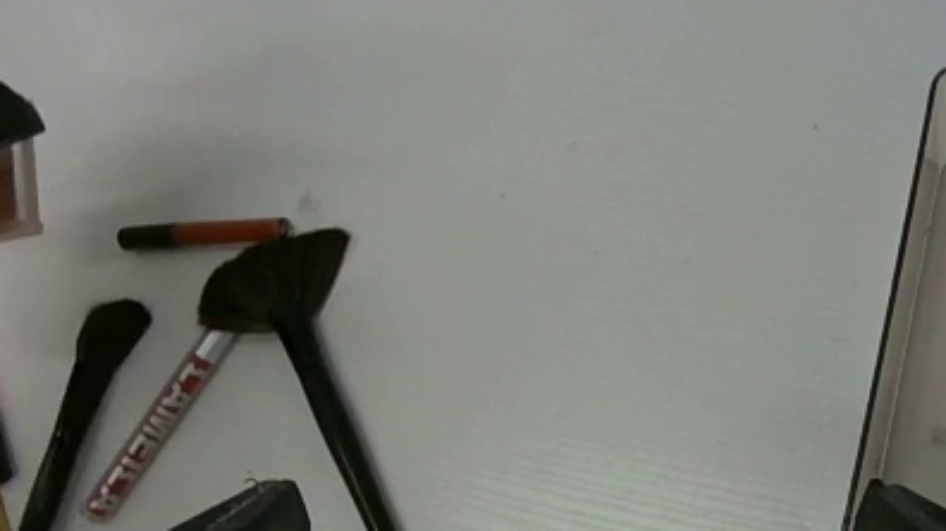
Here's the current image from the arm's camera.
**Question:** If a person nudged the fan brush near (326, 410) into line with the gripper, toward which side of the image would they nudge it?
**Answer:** right

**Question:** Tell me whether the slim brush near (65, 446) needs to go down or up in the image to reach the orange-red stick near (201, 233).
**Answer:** up

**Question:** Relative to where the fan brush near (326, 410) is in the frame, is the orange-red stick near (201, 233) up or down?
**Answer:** up

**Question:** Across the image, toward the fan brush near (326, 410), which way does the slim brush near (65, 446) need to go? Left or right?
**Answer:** right

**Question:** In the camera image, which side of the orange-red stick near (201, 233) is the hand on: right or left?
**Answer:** right

